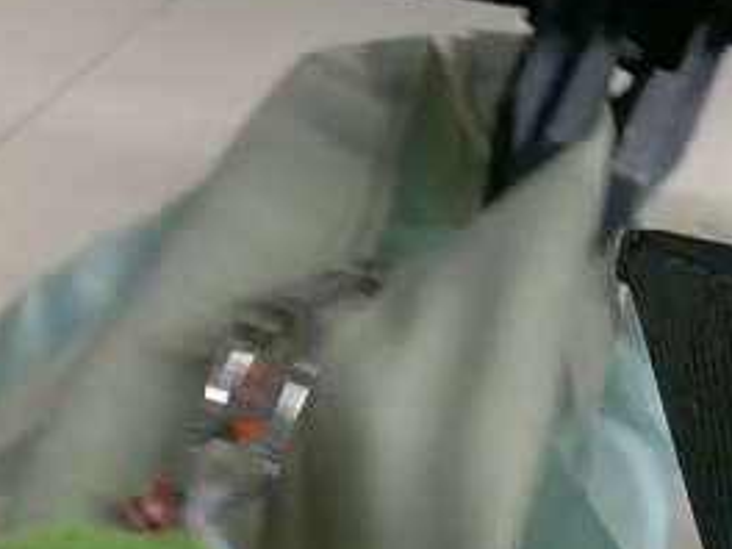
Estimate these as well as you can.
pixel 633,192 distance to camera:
9.7 inches
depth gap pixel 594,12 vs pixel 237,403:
2.6 inches
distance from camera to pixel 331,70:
10.6 inches
